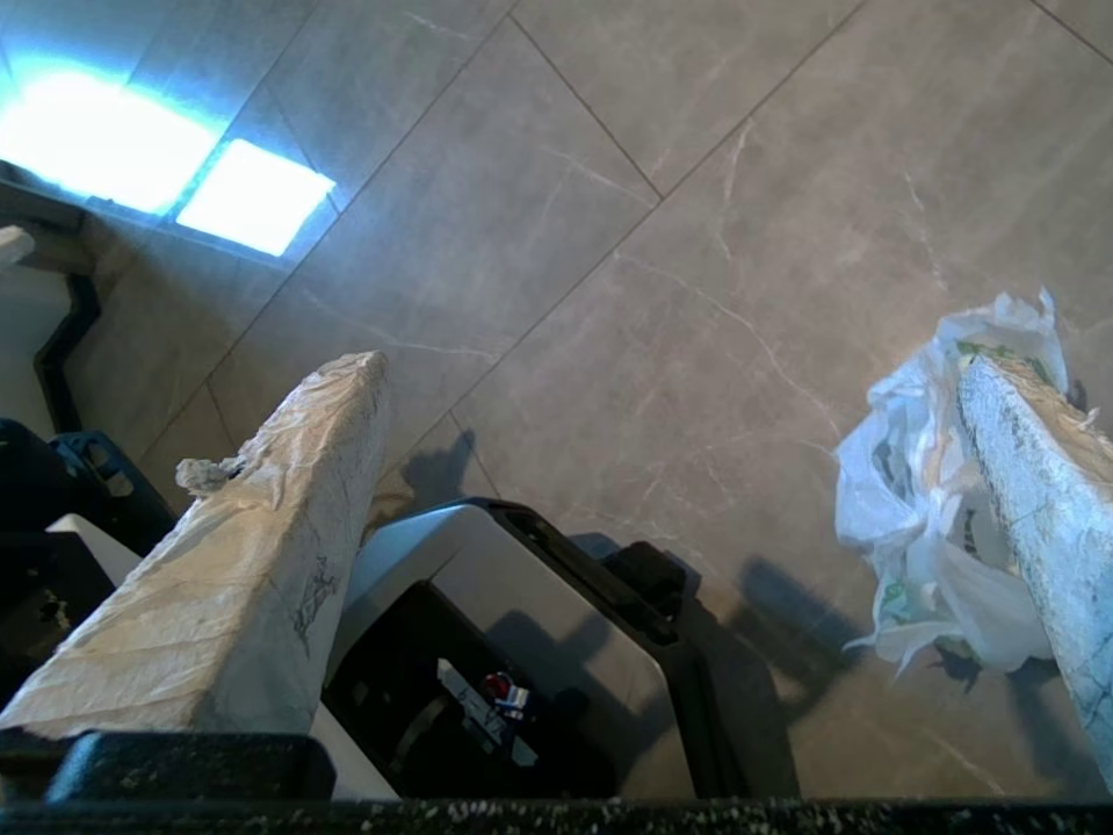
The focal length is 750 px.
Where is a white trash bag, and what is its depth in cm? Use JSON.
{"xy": [916, 520], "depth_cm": 45.1}
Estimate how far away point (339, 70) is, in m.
1.29
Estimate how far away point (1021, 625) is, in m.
0.47
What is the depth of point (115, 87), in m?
1.64
